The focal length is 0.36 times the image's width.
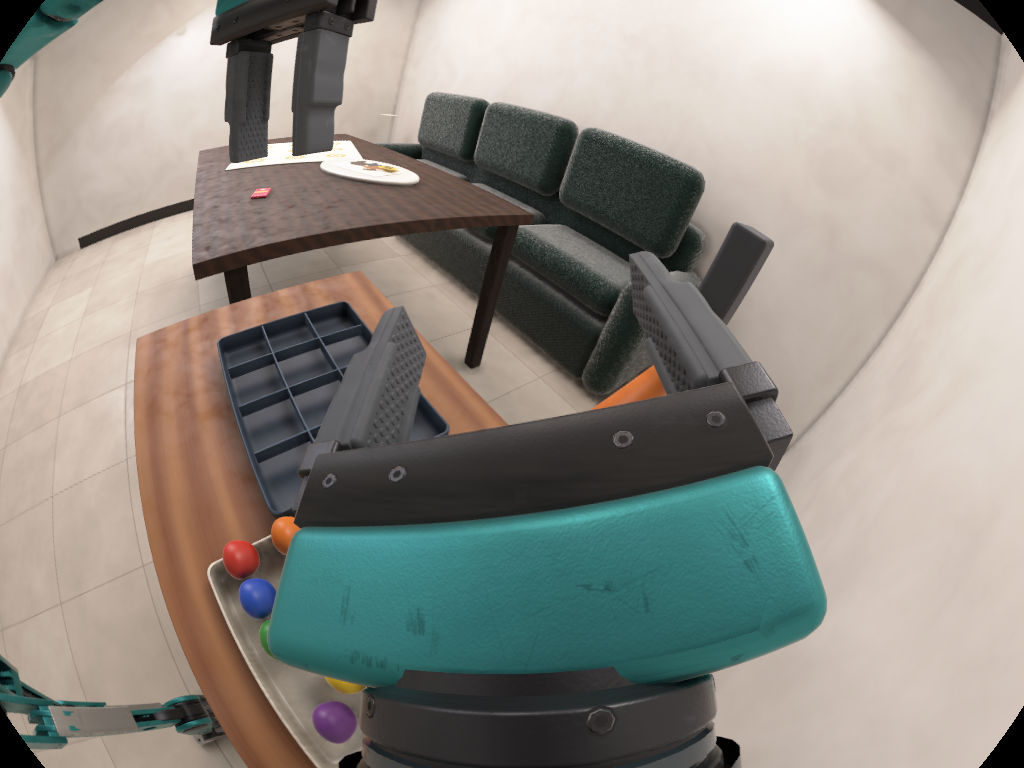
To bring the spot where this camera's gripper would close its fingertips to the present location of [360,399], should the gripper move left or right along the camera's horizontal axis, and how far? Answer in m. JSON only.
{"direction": "left", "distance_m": 0.050}

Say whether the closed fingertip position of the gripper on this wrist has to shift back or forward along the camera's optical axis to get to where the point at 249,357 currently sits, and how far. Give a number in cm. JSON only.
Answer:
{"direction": "forward", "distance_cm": 21.8}

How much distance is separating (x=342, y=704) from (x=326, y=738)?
28 millimetres

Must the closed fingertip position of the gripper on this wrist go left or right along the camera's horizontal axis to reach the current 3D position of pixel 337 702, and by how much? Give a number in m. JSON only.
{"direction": "left", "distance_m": 0.112}

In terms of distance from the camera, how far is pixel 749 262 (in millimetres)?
141

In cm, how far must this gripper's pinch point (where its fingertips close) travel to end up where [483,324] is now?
135.4

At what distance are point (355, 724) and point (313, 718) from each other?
27 millimetres

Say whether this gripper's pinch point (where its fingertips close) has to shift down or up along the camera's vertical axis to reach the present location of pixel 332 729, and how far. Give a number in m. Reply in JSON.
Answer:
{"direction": "down", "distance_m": 0.235}

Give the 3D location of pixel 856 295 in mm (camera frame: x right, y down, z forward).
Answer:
(1662, -427, 1162)

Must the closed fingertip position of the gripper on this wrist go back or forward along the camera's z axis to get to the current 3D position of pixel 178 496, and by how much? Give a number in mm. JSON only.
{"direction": "forward", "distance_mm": 78}

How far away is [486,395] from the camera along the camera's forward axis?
5.105ft

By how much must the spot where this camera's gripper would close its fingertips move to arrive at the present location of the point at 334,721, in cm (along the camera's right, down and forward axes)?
(-10.8, 23.2, -1.9)

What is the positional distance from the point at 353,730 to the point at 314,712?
2.6 cm

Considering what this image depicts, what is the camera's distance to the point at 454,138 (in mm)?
2263

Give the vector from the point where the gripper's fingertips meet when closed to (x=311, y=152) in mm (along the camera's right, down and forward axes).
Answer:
(-113, -94, 0)

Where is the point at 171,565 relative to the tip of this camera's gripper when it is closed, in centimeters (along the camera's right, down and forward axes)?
(-29.2, 18.7, 3.4)

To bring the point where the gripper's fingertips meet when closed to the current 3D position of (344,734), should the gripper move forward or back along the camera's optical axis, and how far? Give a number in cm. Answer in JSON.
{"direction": "back", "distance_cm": 2.2}

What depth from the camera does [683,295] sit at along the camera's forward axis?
10.3cm

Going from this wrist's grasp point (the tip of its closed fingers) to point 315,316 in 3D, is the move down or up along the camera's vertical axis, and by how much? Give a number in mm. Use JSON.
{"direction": "up", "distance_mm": 58}

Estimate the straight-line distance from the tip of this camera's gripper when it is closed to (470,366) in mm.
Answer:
1498
